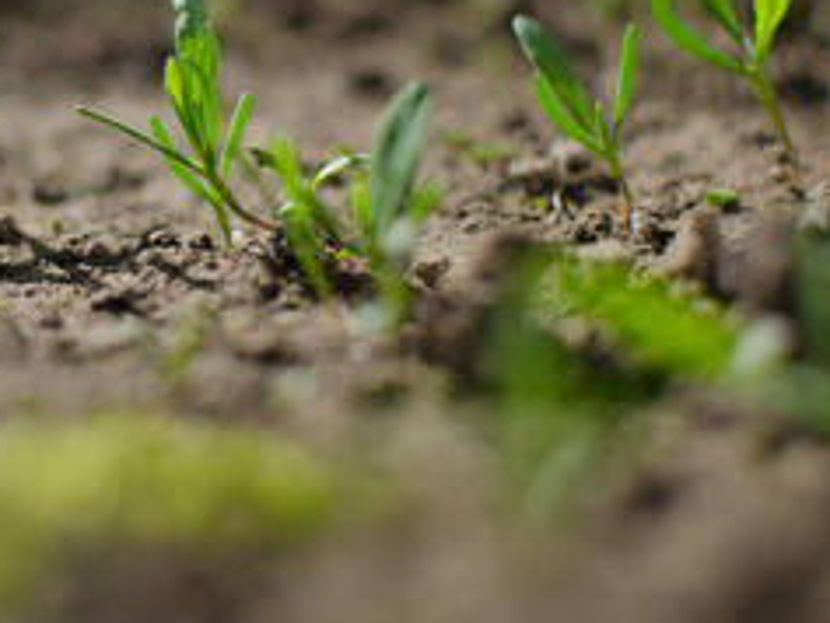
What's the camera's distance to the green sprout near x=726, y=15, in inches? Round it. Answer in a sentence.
In camera coordinates, the green sprout near x=726, y=15 has a depth of 13in.
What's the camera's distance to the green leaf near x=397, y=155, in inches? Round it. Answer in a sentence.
In camera coordinates, the green leaf near x=397, y=155 has a depth of 12in.
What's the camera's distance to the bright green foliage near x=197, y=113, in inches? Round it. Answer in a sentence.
In camera coordinates, the bright green foliage near x=197, y=113 has a depth of 12in.
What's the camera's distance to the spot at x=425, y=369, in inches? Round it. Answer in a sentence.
In camera coordinates, the spot at x=425, y=369 has a depth of 11in.
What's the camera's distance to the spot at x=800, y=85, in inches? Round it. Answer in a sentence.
In camera coordinates, the spot at x=800, y=85 has a depth of 15in.
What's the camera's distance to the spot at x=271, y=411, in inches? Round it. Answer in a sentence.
In camera coordinates, the spot at x=271, y=411 has a depth of 11in.
